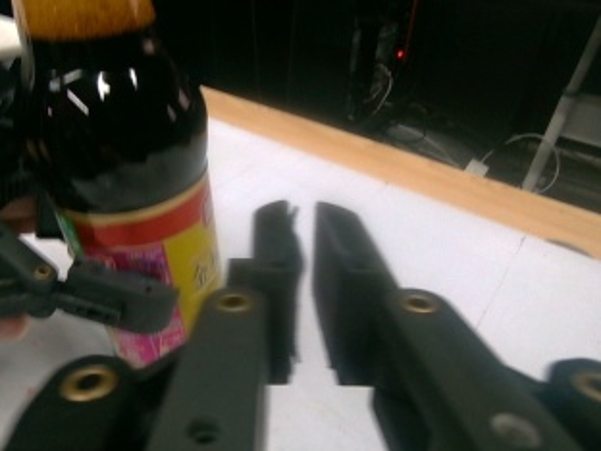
the point at (422,228) distance from lens - 346 mm
depth order the point at (301,401) vs the point at (137,284) - farther - The point at (301,401)
the point at (54,87) depth (from camera) - 116 mm
est. distance the point at (301,401) to the point at (54,87) - 188 mm
camera-to-point at (422,29) distance - 1777 mm
the point at (422,228) to the point at (137,284) dist - 252 mm
the point at (430,112) distance to camera - 1909 mm
distance from camera to the point at (573,197) - 1643 mm
